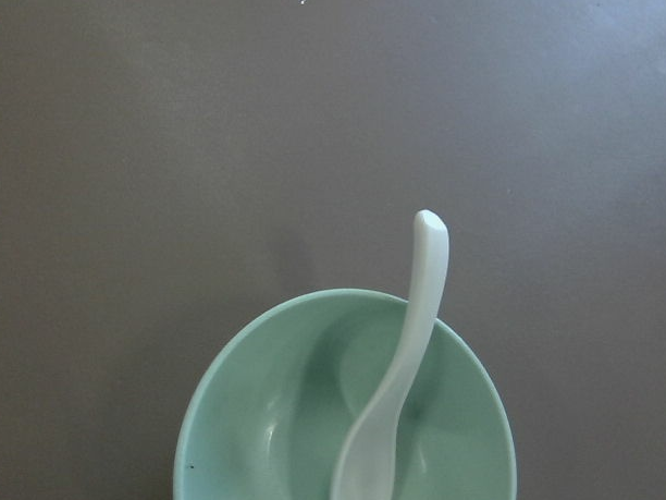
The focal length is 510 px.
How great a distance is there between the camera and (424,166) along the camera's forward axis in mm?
324

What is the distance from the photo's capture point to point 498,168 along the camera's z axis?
340 mm

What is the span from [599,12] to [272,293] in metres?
0.38

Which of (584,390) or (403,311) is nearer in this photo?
(403,311)

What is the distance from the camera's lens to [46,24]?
287 millimetres

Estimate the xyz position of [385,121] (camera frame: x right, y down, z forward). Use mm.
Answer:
(34, -83, 328)

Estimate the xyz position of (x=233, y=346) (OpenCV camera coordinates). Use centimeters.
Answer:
(-3.9, 3.8, 20.1)

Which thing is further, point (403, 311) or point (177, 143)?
point (177, 143)

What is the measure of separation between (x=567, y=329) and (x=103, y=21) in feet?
1.09

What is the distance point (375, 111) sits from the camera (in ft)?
1.08

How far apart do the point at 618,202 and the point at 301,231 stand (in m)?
0.23

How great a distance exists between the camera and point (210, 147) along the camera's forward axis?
28.7cm

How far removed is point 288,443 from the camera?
234 millimetres

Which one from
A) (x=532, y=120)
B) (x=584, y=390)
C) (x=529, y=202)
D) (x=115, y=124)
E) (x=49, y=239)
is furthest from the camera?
(x=532, y=120)

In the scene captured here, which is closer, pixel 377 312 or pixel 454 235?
pixel 377 312

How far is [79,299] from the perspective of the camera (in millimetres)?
240

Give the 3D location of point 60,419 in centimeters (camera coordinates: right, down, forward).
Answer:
(-11.9, 7.4, 22.1)

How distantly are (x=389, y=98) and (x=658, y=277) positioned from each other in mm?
220

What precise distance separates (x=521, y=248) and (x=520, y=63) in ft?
0.50

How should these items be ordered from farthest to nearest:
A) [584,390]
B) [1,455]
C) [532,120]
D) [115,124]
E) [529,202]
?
[532,120] > [529,202] > [584,390] > [115,124] > [1,455]

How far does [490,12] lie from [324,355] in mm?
306

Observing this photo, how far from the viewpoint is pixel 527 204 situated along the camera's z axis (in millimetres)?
336

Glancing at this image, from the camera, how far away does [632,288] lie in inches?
13.16
